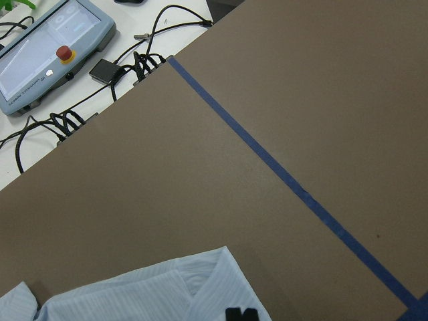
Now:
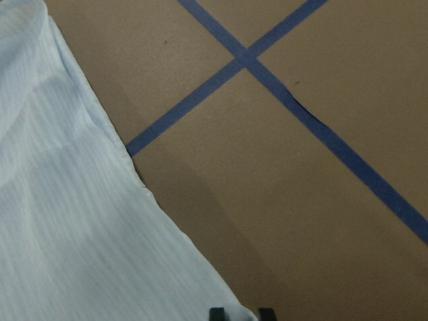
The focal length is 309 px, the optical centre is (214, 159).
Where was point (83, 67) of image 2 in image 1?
[261, 296]
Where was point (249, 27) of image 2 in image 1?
[414, 274]
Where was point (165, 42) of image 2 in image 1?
[334, 280]
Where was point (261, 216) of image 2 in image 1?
out of view
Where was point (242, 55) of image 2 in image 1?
[413, 305]
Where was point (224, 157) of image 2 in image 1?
out of view
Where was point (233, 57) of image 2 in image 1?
[404, 306]
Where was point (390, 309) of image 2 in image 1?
out of view
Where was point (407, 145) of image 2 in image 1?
out of view
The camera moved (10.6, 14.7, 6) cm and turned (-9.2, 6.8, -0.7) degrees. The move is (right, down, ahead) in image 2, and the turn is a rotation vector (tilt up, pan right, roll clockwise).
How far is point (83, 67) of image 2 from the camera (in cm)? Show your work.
Match in image 1: (261, 296)
Lens distortion: small
Without the rotation = (261, 296) rotated by (9.2, -6.8, 0.7) degrees = (221, 239)
Shift in y = 239 − 67 = 172 px
Pixels from centre = 239 − 159 = 80 px
Depth = (focal length × move down − pixels from centre × move ahead) ÷ shift = (309 × 14.7 − 80 × 6) ÷ 172 = (4542.3 − 480) ÷ 172 = 4062.3 ÷ 172 = 23.6 cm
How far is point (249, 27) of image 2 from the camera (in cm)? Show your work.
Match in image 1: (414, 274)
Lens distortion: small
Without the rotation = (414, 274) rotated by (9.2, -6.8, 0.7) degrees = (357, 217)
Shift in y = 217 − 27 = 190 px
Pixels from centre = 217 − 159 = 58 px
Depth = (focal length × move down − pixels from centre × move ahead) ÷ shift = (309 × 14.7 − 58 × 6) ÷ 190 = (4542.3 − 348) ÷ 190 = 4194.3 ÷ 190 = 22.1 cm
